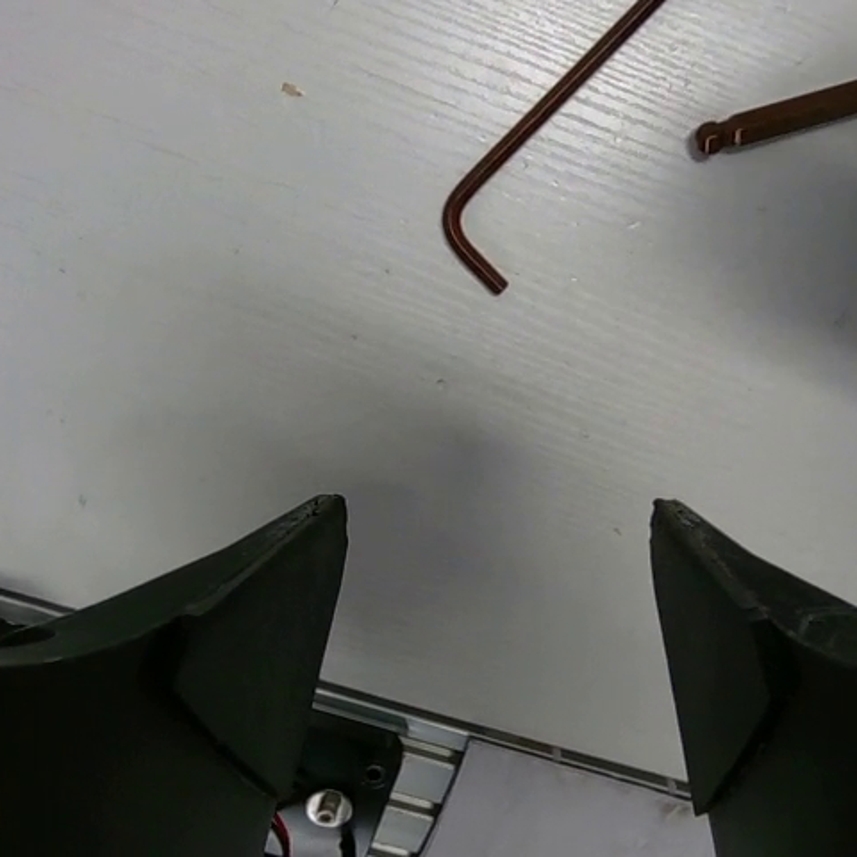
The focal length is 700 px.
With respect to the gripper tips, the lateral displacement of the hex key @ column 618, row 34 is 3 cm to the right.
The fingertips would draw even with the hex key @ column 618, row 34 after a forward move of 15 cm.
